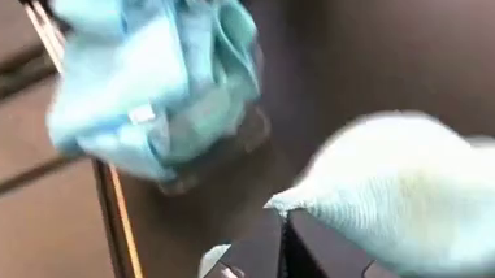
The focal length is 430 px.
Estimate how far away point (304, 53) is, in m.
0.522
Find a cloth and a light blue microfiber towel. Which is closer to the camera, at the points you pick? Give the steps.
Cloth: pixel (157, 88), depth ~ 36.6 cm
Light blue microfiber towel: pixel (421, 191), depth ~ 15.8 cm
Compare the depths: 15.8 < 36.6
Closer: light blue microfiber towel
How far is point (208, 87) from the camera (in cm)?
40.6
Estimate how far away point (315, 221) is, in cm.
9.6
